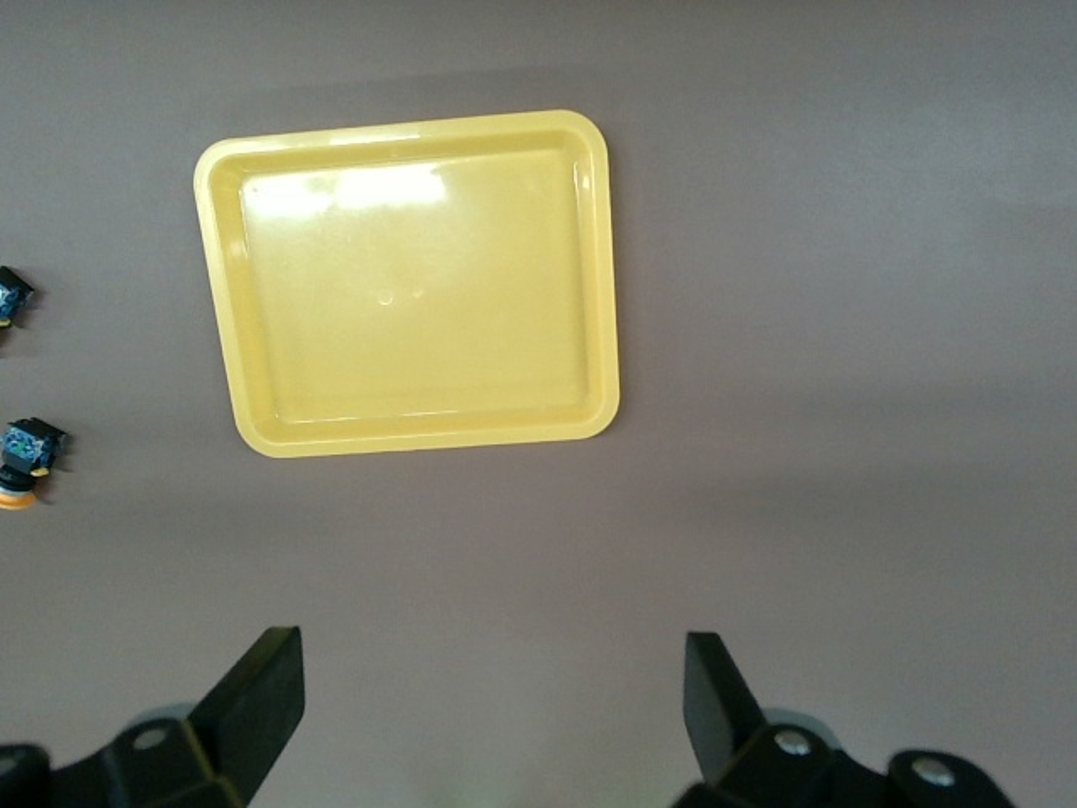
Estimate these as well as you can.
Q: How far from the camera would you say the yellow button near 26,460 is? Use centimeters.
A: Maybe 58.0 cm.
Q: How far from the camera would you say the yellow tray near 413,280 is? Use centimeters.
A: Maybe 56.4 cm.
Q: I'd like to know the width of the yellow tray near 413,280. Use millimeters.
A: Around 336 mm across.
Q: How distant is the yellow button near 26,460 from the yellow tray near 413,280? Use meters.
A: Around 0.387 m.
